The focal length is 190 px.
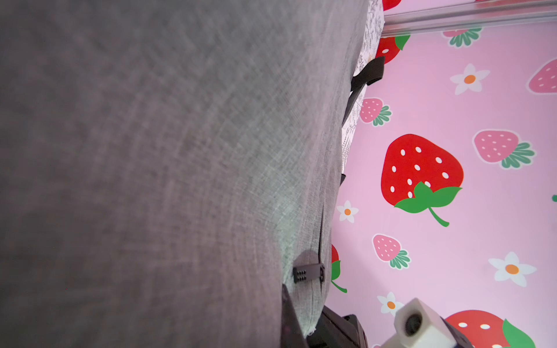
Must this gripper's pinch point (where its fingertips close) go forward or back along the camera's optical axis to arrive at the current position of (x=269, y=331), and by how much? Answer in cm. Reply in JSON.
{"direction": "back", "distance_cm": 3.0}

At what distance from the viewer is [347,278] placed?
585mm

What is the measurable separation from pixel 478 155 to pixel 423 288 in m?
0.325

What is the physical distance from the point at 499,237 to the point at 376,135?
1.082 ft

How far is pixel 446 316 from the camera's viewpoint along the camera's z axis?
1.518 feet

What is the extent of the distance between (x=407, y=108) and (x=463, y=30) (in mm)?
189

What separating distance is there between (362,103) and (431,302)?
1.640ft

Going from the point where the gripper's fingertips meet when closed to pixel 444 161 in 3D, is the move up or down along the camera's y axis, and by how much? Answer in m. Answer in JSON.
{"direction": "up", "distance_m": 0.092}

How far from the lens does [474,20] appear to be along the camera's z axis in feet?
1.413

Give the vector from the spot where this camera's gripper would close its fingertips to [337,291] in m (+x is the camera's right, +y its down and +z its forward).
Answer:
(0.202, 0.274, 0.507)

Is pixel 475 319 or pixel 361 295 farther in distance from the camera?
pixel 361 295

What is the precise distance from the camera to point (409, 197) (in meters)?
0.506

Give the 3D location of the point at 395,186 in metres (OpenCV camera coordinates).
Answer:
(0.333, 0.017, 0.524)

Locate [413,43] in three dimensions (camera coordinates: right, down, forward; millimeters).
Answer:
(373, -337, 511)

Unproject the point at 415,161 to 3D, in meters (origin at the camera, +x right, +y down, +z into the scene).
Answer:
(0.371, -0.045, 0.503)

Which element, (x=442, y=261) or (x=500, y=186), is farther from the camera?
(x=442, y=261)

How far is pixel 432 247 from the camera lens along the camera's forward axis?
1.567ft

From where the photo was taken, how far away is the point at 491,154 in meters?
0.426

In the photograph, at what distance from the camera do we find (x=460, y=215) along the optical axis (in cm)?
45.1

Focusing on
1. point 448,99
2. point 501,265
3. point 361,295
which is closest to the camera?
point 501,265

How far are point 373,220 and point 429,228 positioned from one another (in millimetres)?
125

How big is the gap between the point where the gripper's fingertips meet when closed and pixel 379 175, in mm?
547

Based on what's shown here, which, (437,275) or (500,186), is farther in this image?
(437,275)

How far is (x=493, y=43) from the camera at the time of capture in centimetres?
43.3

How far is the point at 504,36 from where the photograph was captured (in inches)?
16.70

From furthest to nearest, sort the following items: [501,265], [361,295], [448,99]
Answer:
[361,295]
[448,99]
[501,265]

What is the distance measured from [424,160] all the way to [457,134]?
0.083 metres
